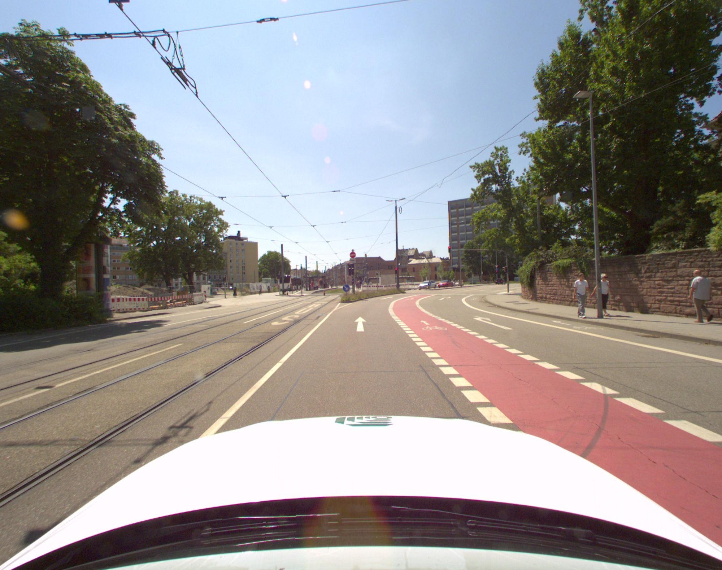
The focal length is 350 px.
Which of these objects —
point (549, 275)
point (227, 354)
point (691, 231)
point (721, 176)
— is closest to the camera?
point (227, 354)

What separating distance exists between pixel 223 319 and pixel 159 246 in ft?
186

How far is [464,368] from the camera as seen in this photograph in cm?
635

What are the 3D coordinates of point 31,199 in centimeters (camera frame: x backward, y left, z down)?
(-1432, 1361, -346)

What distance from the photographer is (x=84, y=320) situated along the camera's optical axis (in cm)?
1637

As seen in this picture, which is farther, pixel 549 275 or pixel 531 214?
pixel 531 214

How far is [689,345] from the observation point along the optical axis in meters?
8.43

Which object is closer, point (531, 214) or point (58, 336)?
point (58, 336)

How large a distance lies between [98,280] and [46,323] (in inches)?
183

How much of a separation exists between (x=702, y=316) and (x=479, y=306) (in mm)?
12421

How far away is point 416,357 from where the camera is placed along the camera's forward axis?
7474mm

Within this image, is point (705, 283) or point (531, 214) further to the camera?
point (531, 214)

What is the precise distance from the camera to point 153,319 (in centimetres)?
1915

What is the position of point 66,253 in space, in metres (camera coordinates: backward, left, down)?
(-16.42, 13.88, -1.46)

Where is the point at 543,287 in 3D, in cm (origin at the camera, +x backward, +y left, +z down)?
(-2251, -1166, 15)

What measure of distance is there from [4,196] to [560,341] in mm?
20274

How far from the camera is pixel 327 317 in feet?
54.3

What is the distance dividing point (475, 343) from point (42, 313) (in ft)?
55.2

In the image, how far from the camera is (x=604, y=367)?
20.7 feet

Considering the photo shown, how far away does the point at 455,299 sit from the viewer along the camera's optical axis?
30667 mm

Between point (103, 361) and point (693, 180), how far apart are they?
72.2ft

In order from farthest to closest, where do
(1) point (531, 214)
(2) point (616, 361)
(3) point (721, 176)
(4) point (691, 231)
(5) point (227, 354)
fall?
(1) point (531, 214) → (4) point (691, 231) → (3) point (721, 176) → (5) point (227, 354) → (2) point (616, 361)

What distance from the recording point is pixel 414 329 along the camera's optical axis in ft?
38.6
